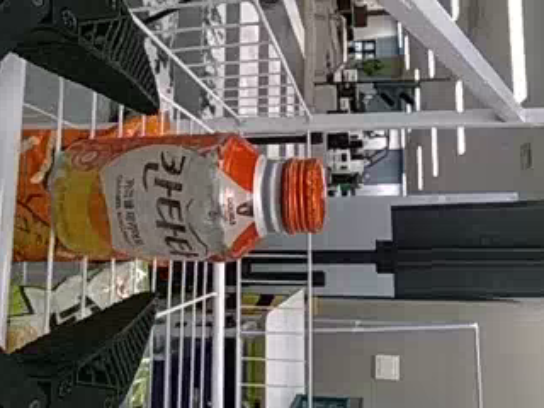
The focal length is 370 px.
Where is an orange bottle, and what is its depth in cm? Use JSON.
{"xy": [170, 198], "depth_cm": 16.2}
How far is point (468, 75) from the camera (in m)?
0.259
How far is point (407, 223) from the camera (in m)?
1.322
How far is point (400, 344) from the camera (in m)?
1.901
